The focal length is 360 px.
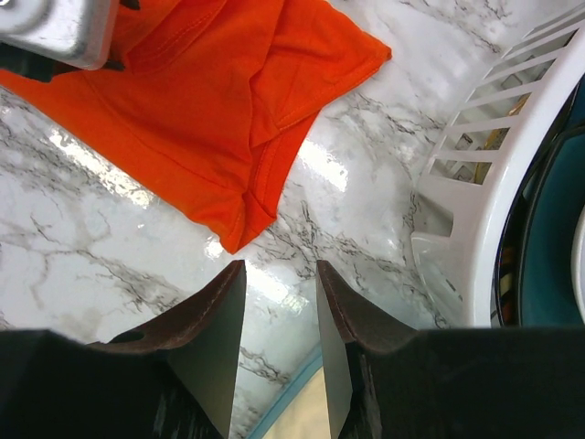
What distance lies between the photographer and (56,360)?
3.8 cm

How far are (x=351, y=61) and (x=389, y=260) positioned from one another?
185 mm

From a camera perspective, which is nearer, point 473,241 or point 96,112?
point 473,241

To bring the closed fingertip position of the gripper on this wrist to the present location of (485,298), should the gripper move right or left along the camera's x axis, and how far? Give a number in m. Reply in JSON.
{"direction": "right", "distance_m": 0.106}

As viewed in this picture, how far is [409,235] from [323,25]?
20.2 cm

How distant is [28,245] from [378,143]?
33.3 cm

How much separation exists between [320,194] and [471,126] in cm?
13.5

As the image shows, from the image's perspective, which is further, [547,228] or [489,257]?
[547,228]

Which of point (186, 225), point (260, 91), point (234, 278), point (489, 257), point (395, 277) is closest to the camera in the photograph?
point (234, 278)

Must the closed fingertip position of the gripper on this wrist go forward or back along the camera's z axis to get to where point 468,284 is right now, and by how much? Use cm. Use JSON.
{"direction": "forward", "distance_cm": 4.1}

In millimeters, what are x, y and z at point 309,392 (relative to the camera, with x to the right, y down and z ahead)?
(12, 148, 309)

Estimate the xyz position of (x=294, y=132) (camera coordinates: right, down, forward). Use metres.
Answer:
(0.000, -0.077, 0.312)

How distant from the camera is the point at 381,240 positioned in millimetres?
346

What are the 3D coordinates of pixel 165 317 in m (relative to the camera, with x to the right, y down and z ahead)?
(-0.032, 0.024, 0.089)

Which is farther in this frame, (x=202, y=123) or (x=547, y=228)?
(x=202, y=123)

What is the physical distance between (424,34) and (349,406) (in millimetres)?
326

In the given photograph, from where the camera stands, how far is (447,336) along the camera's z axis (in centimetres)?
3.4

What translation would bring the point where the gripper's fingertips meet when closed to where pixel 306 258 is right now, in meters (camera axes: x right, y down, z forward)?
(0.017, 0.016, 0.196)

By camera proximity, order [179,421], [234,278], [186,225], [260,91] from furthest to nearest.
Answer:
[186,225] → [260,91] → [234,278] → [179,421]

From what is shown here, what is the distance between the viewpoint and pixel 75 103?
28.9cm

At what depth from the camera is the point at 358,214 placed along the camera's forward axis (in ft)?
1.111

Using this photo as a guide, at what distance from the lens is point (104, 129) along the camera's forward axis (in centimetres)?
29.6

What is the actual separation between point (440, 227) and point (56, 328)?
0.386 metres

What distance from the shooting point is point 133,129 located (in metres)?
0.295

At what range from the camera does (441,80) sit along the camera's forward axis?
0.316m

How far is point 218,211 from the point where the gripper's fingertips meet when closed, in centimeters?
17.0

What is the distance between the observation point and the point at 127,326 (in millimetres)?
349
